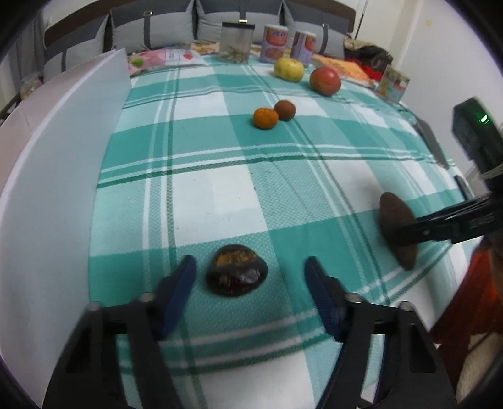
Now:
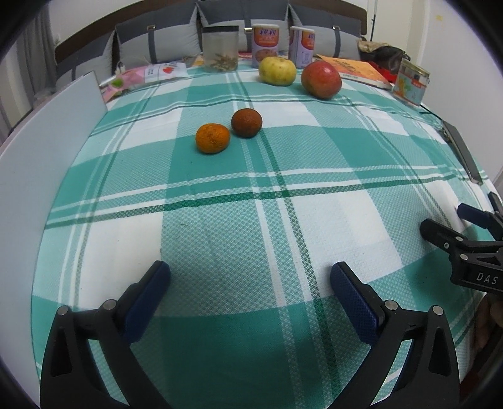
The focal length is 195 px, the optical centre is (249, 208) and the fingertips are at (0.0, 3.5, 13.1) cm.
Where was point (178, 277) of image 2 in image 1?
[274, 202]
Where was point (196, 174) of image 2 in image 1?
[260, 141]
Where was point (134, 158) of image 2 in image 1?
[195, 127]
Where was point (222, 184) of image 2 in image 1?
[282, 149]
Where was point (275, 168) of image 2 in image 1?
[310, 143]
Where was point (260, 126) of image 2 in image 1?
[294, 114]
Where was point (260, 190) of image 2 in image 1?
[307, 155]
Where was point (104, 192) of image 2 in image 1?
[176, 151]
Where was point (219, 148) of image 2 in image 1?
[272, 126]
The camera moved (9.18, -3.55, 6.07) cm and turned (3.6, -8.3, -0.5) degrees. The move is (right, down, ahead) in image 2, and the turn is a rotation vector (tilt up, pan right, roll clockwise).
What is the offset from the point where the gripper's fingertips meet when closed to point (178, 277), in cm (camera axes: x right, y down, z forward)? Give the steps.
In image 1: (274, 202)
Lens distortion: small
Corrected for the turn = (274, 202) rotated by (-3.6, 8.3, 0.5) degrees = (303, 215)
Disparity in x = 303 - 178 = 125 px
Pixels from centre = 303 - 249 = 54 px
Depth = (focal length * move right - pixels from centre * move ahead) / disparity = (195 * 9.18 - 54 * 6.07) / 125 = (1790.1 - 327.78) / 125 = 1462.32 / 125 = 11.7 cm
Right of the camera: about -4.6 cm
Down from the camera: about 4.6 cm
Offset = (right, down, depth) - fingertips = (-4.6, 4.6, 11.7) - (0.0, 3.5, 13.1) = (-4.6, 1.1, -1.4) cm
Between the fingers? maybe
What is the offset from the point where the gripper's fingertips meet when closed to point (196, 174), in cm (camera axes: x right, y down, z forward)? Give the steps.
In image 1: (260, 141)
Lens distortion: small
Corrected for the turn = (260, 141) rotated by (-3.6, 8.3, 0.5) degrees = (289, 154)
Disparity in x = 289 - 196 = 93 px
Pixels from centre = 289 - 249 = 40 px
Depth = (focal length * move right - pixels from centre * move ahead) / disparity = (195 * 9.18 - 40 * 6.07) / 93 = (1790.1 - 242.8) / 93 = 1547.3 / 93 = 16.6 cm
Right of the camera: about -4.7 cm
Down from the camera: about -3.0 cm
Offset = (right, down, depth) - fingertips = (-4.7, -3.0, 16.6) - (0.0, 3.5, 13.1) = (-4.7, -6.5, 3.5) cm
Between the fingers? no
